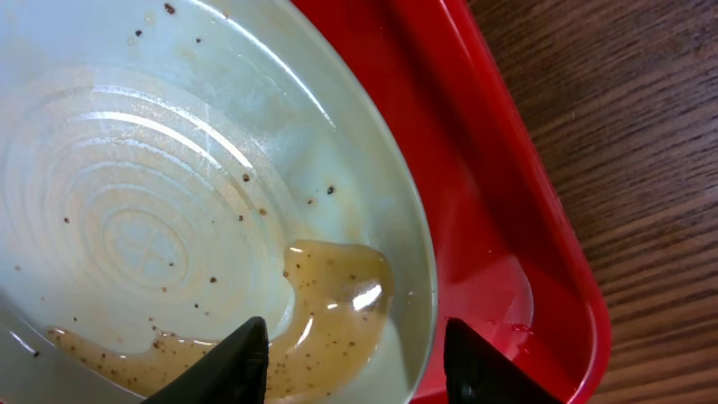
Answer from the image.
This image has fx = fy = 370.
how far is the spot at pixel column 218, row 89 from the spot at pixel column 366, row 54 in real life
Report lengths in mm. Answer: approximately 39 mm
Along the viewing direction, how far away is the spot at pixel column 290, row 237 in mm? Answer: approximately 107 mm
Estimate the distance from the camera to the spot at pixel column 52, row 65. Report lengths in mm. Answer: approximately 98 mm
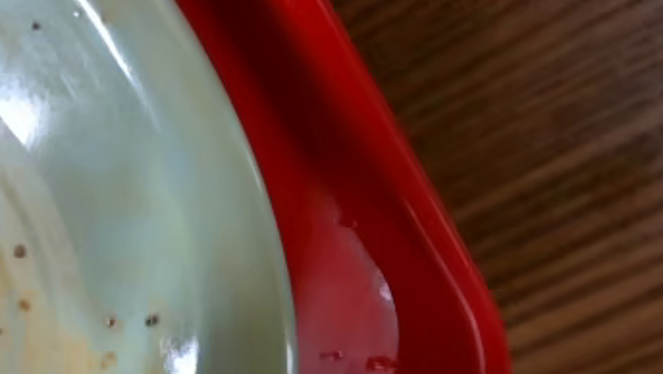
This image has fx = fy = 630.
how far is the spot at pixel column 532, row 114 from the spot at pixel column 6, row 120 in real life
Report lengths in mm. Answer: approximately 76 mm
Along the viewing direction, how far away is the spot at pixel column 137, row 349 in mm? Answer: approximately 102 mm
Estimate the distance from the camera to the spot at pixel column 473, row 209. Report lengths in mm. Answer: approximately 97 mm
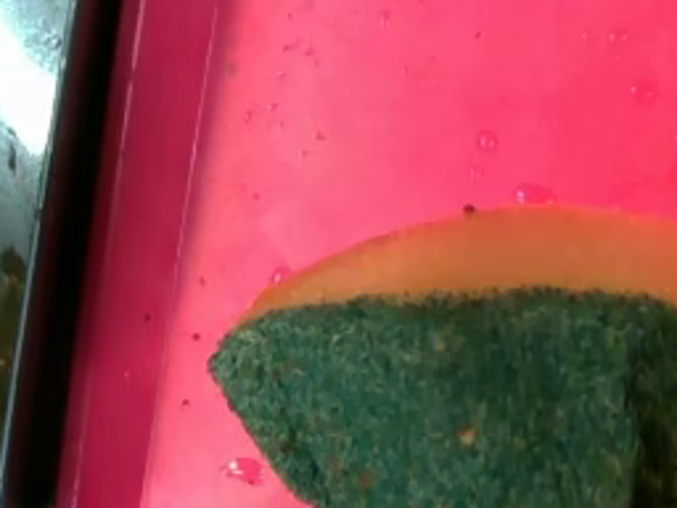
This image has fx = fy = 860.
how far is the spot at pixel column 284, row 384 from the spot at pixel column 255, row 231 in real life
Report lengths in mm. Answer: approximately 104 mm
Along the viewing direction, how far away is the spot at pixel column 255, row 231 in mm? Answer: approximately 184 mm
Estimate the distance from the camera to the spot at pixel column 665, row 387. Report lengths in mm. Answer: approximately 73 mm
